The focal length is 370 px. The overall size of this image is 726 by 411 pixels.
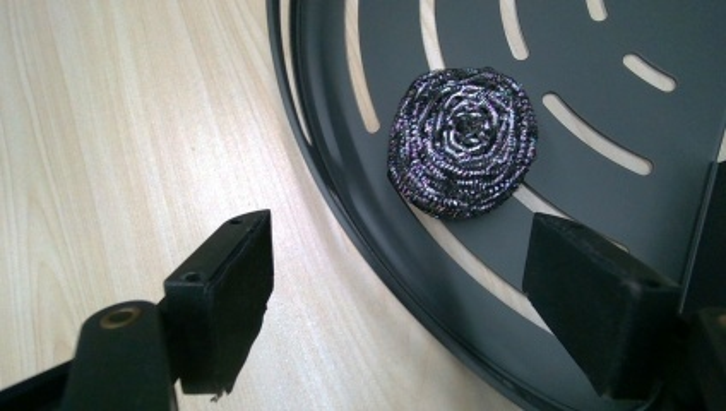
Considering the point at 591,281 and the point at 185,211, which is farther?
the point at 185,211

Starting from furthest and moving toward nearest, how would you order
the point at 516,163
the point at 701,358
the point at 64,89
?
the point at 64,89, the point at 516,163, the point at 701,358

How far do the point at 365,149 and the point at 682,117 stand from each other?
0.143 meters

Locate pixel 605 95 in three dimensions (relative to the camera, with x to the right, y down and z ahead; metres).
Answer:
(0.113, -0.051, 0.172)

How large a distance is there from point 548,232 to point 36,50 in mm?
303

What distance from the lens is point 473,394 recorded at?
159 millimetres

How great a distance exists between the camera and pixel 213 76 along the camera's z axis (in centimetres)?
20.7

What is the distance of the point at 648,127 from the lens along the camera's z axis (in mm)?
167

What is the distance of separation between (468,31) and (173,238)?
0.609 feet

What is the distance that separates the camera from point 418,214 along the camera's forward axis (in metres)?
0.176

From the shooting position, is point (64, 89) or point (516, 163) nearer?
point (516, 163)

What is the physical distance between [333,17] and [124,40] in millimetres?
129

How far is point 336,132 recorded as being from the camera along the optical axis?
188mm

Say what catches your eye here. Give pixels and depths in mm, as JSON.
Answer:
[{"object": "slotted tray", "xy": [360, 206], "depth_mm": 181}]

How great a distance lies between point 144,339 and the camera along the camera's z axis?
5.8 centimetres

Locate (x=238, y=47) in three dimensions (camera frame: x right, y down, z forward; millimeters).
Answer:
(-69, -88, 207)

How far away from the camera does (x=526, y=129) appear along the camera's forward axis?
0.137 metres

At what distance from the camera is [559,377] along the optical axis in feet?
0.512
